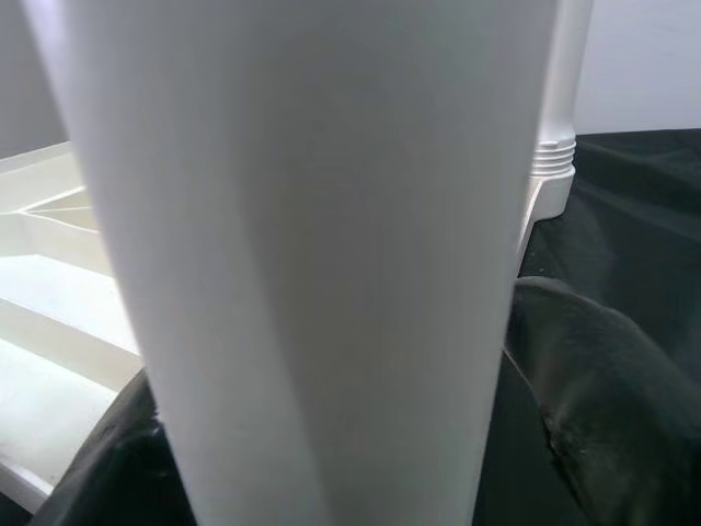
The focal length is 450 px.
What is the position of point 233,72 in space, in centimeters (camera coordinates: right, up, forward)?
(-1.2, 1.8, 4.4)

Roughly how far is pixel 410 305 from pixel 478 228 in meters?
0.012

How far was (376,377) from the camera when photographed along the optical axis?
57mm

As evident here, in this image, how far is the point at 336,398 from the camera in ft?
0.193

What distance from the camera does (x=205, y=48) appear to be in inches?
1.69

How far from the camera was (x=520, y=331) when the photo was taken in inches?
2.79

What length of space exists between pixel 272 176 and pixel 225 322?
20 millimetres

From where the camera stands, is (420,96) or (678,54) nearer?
(420,96)

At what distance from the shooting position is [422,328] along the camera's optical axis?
0.182 feet

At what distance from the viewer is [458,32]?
44mm

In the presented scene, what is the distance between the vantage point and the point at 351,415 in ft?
0.197

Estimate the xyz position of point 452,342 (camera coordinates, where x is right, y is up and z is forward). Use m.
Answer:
(0.013, -0.011, 0.058)

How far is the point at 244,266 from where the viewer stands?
0.052 metres

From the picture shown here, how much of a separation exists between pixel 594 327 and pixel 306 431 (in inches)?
1.79

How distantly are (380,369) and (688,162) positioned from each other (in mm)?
488

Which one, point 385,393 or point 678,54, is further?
point 678,54

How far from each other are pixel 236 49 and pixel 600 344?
62 mm

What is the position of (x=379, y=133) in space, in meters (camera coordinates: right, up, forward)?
(0.003, 0.013, 0.046)

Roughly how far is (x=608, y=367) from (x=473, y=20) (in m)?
0.049

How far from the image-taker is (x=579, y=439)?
0.062 meters
